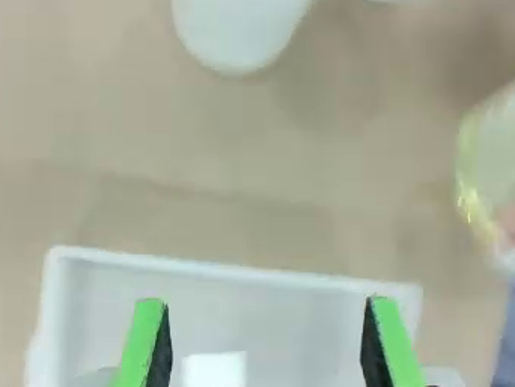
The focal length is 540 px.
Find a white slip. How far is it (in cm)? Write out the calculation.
Pixel: (213, 372)
Opposite edges: (181, 375), (246, 370)
Apparent size = sqrt((246 - 181)^2 + (375 - 370)^2) = 65 px
True size ≈ 5.7 cm
Depth = focal length * true size / apparent size = 540 * 5.7 / 65 = 47.4 cm
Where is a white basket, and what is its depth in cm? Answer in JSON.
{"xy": [243, 267], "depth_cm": 45.6}
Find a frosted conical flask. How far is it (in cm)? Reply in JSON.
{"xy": [243, 11], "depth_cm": 44.4}
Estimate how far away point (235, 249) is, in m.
0.453
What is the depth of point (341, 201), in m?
0.481
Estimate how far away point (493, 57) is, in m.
0.531
